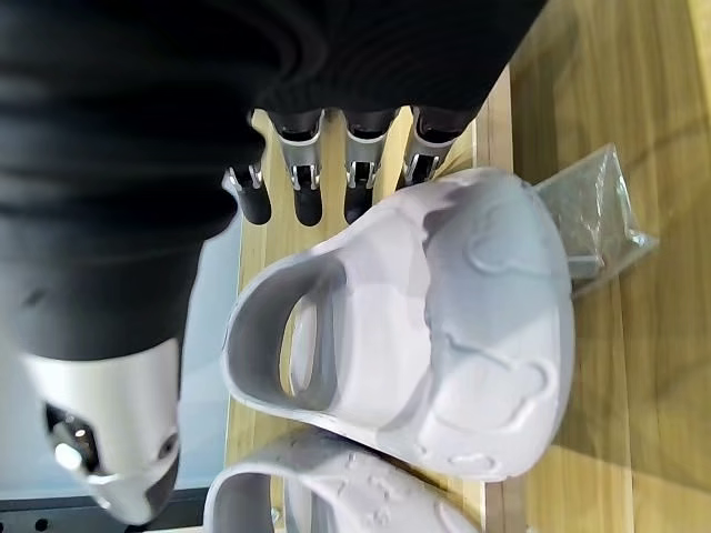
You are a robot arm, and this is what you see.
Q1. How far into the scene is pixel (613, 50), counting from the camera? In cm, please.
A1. 23.3

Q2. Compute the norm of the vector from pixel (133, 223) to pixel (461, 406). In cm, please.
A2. 8.1

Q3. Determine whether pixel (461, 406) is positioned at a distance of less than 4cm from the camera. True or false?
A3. False.

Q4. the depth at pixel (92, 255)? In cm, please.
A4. 5.1

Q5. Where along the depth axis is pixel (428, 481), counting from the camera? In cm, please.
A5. 13.0

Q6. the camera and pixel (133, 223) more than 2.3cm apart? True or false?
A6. True.

